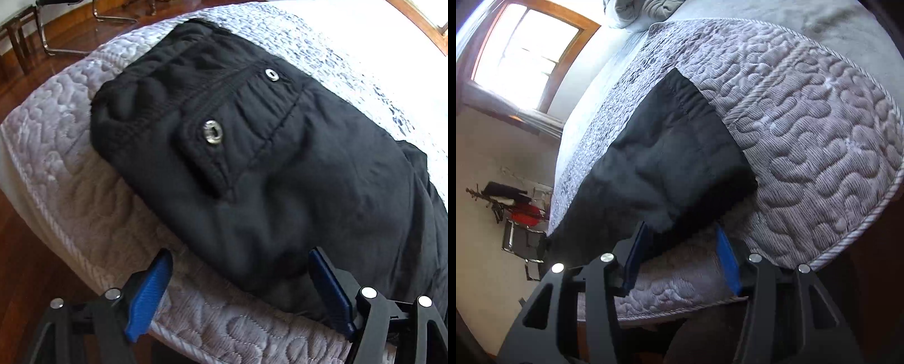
the camera and pixel <251, 321> more than 20 centimeters apart?
=> no
Distance of the black pants at pixel <268, 163> relative to pixel <225, 221> in centimetres?
=> 4.2
How far is the black pants at pixel <268, 163> from me, looking through this camera in centimetres?
=> 12.3
Estimate the camera's range to pixel <140, 157>. In centimetres, please.
=> 9.5
how far between pixel <74, 212> and the quilted grey mattress at pixel <65, 150>
In centimetres, please.
=> 6.1
Report the depth value at the quilted grey mattress at pixel <65, 150>. In centimetres, please.
=> 15.3
